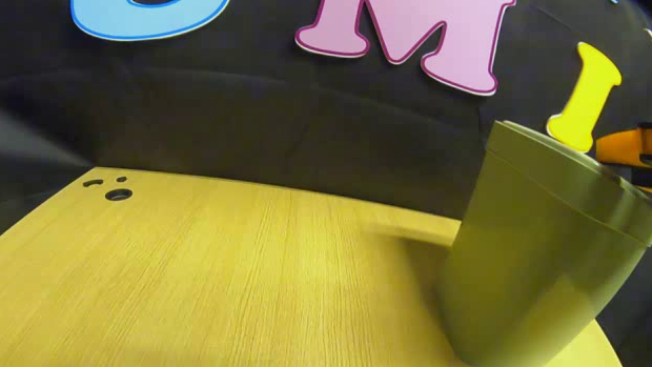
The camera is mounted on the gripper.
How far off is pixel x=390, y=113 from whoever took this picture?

around 22.8 inches

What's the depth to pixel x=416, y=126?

around 23.2 inches

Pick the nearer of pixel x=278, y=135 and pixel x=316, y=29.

pixel x=316, y=29

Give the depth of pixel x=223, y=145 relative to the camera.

around 24.1 inches

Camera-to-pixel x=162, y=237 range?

around 18.0 inches

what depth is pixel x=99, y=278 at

around 13.3 inches

